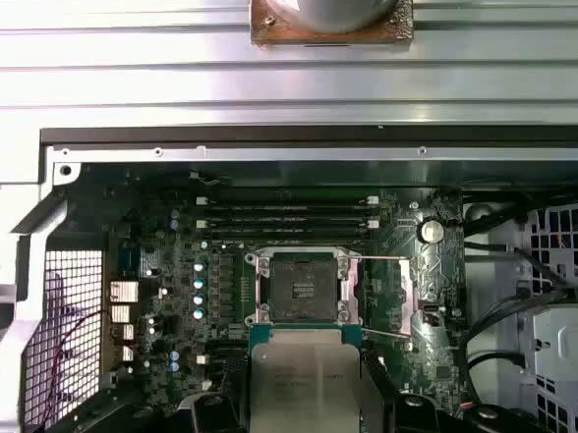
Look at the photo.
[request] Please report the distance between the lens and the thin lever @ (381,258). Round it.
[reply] ~34 centimeters
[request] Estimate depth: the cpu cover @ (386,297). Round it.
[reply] ~34 centimeters
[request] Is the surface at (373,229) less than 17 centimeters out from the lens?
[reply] No
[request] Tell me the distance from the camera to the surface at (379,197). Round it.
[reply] ~35 centimeters
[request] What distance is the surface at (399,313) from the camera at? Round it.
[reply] ~34 centimeters
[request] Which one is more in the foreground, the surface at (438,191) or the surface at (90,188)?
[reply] The surface at (90,188)
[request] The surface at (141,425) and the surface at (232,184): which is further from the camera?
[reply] The surface at (232,184)
